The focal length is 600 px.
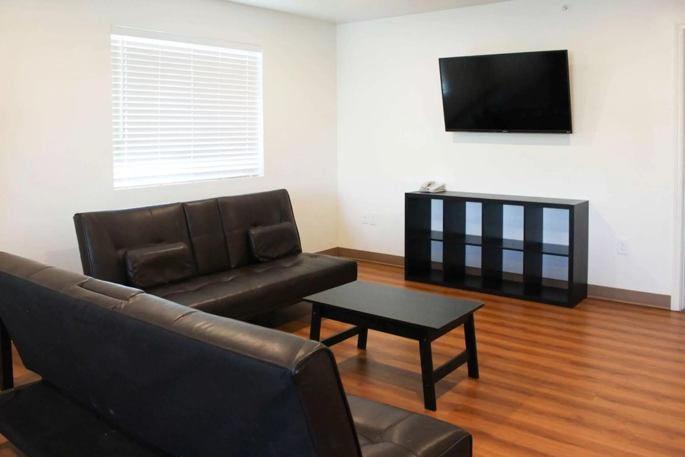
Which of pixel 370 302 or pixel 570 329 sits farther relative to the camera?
pixel 570 329

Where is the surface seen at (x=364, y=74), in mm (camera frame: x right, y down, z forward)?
(237, -1671, 6500)

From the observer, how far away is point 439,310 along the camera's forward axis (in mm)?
3389

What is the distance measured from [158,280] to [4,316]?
1548mm

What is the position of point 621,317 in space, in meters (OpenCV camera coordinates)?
(2.17, 0.69, 4.64)

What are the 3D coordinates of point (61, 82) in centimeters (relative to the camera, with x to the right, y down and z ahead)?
(-204, -106, 435)

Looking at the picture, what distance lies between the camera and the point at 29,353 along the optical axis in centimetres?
250

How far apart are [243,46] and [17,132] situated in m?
2.27

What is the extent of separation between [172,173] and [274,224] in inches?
40.1

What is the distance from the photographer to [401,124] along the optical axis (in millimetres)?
6281

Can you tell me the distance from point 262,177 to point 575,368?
3491mm

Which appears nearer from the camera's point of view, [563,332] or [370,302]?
[370,302]

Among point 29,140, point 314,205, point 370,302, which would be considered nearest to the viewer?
point 370,302

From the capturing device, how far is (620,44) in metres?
4.86

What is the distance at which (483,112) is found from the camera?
5.54m

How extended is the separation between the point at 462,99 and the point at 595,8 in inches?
52.3

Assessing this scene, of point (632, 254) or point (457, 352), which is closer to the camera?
point (457, 352)

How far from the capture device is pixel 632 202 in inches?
194

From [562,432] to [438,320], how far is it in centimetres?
80

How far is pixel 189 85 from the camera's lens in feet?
17.4

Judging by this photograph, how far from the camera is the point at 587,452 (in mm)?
2705

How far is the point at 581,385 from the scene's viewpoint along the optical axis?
343 centimetres

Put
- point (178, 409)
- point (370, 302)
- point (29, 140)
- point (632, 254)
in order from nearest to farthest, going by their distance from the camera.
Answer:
1. point (178, 409)
2. point (370, 302)
3. point (29, 140)
4. point (632, 254)
